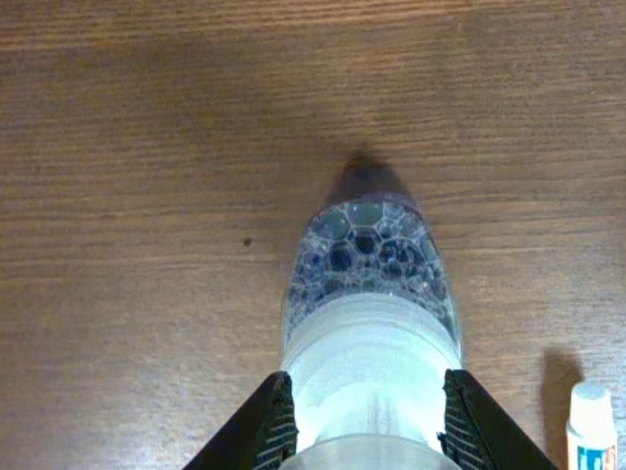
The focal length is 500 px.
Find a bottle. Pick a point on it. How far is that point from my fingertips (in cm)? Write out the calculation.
Where the fingertips would meet: pixel (370, 397), depth ≈ 9.5 cm
Bottle: pixel (591, 432), depth ≈ 22.0 cm
Ahead = object depth - fingertip depth = 22.0 - 9.5 = 12.5 cm
Right of the fingertips ≈ 9.8 cm
Down from the fingertips ≈ 6.1 cm
Total distance = sqrt(ahead^2 + right^2 + down^2) = sqrt(12.5^2 + 9.8^2 + 6.1^2) = 17.0 cm
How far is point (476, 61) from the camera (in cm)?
20.8
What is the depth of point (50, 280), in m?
0.237
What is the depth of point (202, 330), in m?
0.239
